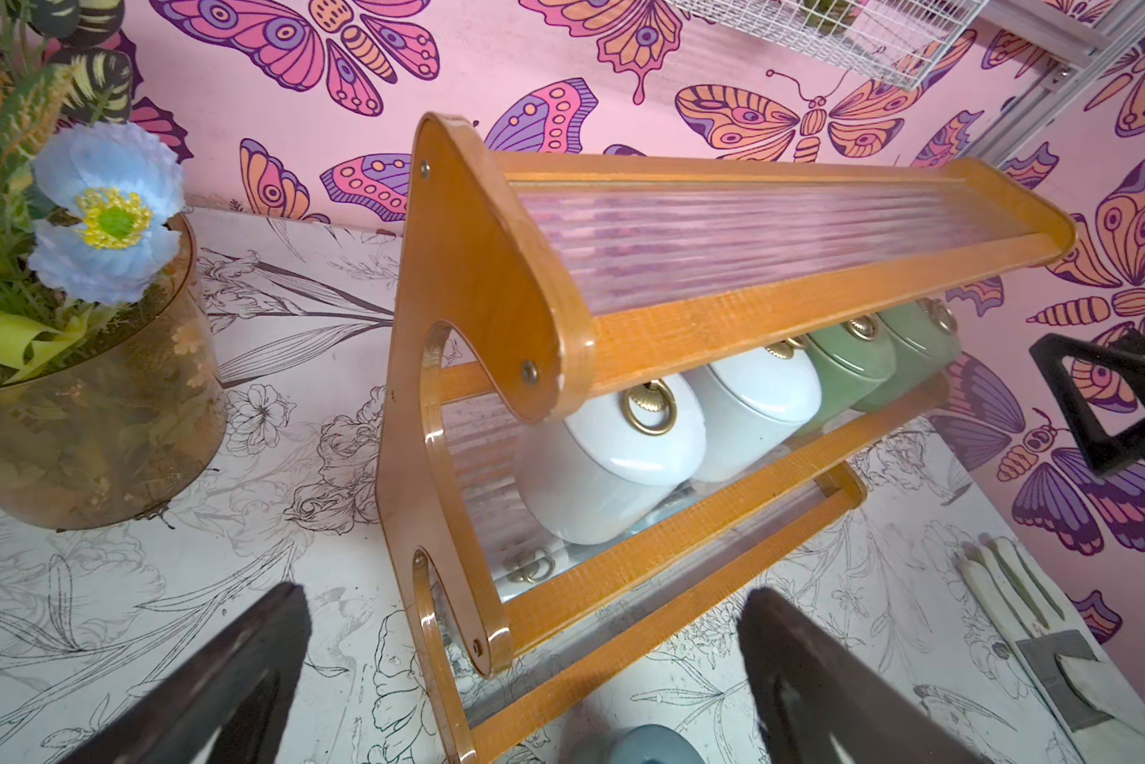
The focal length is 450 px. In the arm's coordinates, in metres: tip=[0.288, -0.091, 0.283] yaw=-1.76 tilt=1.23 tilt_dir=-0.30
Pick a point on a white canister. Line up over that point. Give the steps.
White canister: at (603, 463)
Where the gripper would land: (402, 734)
Gap right in the image: about 0.046 m
Gap up in the image: about 0.066 m
Image right, in the arm's axes = (cos(yaw), sin(yaw)) = (cos(-1.76), sin(-1.76)) = (-0.188, -0.982)
Image up, in the arm's axes = (-sin(yaw), cos(yaw)) = (0.982, -0.188)
Move = gap right * image right + gap up * image up = 0.046 * (-0.188, -0.982) + 0.066 * (0.982, -0.188) = (0.056, -0.058) m
New position = tip + move = (0.288, -0.091) + (0.056, -0.058) = (0.344, -0.149) m
Length of the move = sqrt(0.056^2 + (-0.058)^2) = 0.081 m
Lined up to begin with (within 0.02 m)? 0.081 >= 0.02, so no
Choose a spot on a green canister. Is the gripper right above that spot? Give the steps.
Green canister: at (922, 322)
Where the gripper would land: (402, 734)
Gap right in the image: about 0.308 m
Gap up in the image: about 0.206 m
Image right, in the arm's axes = (cos(yaw), sin(yaw)) = (cos(-1.76), sin(-1.76)) = (-0.188, -0.982)
Image up, in the arm's axes = (-sin(yaw), cos(yaw)) = (0.982, -0.188)
Move = gap right * image right + gap up * image up = 0.308 * (-0.188, -0.982) + 0.206 * (0.982, -0.188) = (0.144, -0.341) m
New position = tip + move = (0.288, -0.091) + (0.144, -0.341) = (0.432, -0.432) m
Length of the move = sqrt(0.144^2 + (-0.341)^2) = 0.370 m
Lined up (within 0.02 m)? 0.370 >= 0.02, so no
